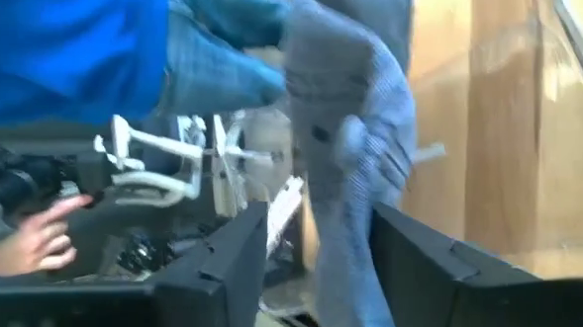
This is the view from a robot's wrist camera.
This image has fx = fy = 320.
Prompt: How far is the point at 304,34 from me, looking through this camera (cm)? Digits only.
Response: 11.2

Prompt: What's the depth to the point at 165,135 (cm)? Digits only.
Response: 155.7

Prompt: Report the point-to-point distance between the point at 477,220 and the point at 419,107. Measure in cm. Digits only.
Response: 9.9

